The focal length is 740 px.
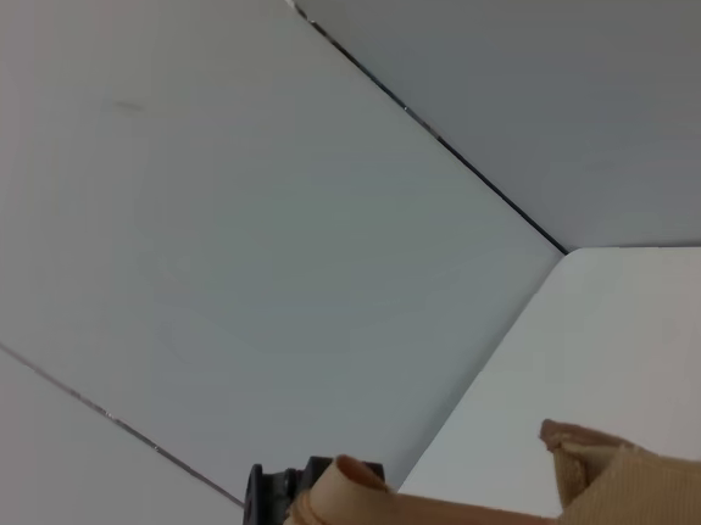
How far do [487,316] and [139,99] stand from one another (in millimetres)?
397

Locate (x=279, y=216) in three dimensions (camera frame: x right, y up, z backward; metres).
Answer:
(-0.067, 0.044, -0.699)

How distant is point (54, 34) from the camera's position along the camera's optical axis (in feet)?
2.097

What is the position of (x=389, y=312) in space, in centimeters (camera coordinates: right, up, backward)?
(3.9, -5.0, -73.4)

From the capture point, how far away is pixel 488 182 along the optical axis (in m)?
0.755

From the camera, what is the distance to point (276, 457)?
70.8cm

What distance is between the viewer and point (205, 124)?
2.219ft

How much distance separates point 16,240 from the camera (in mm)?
637

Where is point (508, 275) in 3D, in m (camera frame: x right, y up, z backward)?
(0.165, -0.014, -0.768)

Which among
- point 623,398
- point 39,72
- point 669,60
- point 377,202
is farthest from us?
point 377,202

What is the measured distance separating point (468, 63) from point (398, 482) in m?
0.409

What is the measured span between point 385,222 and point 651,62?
314 millimetres

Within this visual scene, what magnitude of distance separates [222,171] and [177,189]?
0.044 metres

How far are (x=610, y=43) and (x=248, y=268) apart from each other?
0.369 m

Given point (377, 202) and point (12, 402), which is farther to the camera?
point (377, 202)

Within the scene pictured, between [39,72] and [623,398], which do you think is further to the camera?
[39,72]

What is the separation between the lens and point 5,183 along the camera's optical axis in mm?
633

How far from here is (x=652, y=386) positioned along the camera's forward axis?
0.536 meters

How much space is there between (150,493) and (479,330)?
35.7 centimetres

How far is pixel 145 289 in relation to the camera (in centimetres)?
66.7

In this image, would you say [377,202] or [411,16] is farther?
[377,202]

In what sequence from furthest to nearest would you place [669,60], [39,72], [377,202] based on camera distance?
[377,202]
[39,72]
[669,60]

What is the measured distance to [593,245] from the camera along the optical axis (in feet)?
2.402
